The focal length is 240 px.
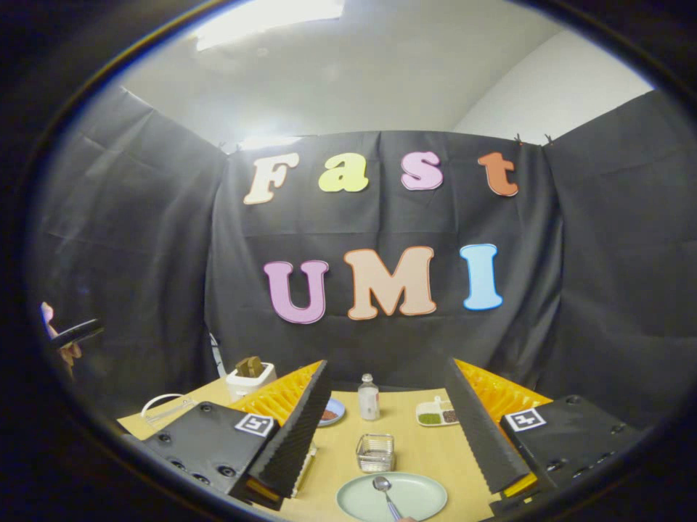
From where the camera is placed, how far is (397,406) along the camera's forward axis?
2.105 ft

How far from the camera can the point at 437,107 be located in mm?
1842

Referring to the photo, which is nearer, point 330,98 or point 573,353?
point 573,353

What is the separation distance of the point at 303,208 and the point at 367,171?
354mm

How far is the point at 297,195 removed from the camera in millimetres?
1099

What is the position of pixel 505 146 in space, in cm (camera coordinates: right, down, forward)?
(82.6, -75.8, 95.5)

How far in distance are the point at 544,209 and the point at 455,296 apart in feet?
2.21

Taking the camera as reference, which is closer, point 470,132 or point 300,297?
point 300,297

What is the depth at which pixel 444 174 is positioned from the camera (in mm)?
976

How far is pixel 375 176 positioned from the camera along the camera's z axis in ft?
3.40

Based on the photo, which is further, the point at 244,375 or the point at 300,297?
the point at 300,297

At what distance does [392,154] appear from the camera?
41.38 inches

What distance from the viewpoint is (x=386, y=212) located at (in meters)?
1.00

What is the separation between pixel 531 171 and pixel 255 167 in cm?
151.3

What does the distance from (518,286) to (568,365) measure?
1.644ft

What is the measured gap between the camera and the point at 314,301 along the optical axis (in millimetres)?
989

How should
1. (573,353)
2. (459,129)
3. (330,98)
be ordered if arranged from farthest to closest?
(459,129) → (330,98) → (573,353)

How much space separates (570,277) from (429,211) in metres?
0.74

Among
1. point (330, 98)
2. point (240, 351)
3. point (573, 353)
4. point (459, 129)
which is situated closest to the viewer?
point (573, 353)

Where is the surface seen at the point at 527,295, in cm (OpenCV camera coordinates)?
(74.8, 16.4, 78.9)

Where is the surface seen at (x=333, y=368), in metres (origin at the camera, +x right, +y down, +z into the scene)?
(-0.081, 0.526, 0.926)

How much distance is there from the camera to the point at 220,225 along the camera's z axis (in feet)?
3.83

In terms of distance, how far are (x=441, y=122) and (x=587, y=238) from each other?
2.20m
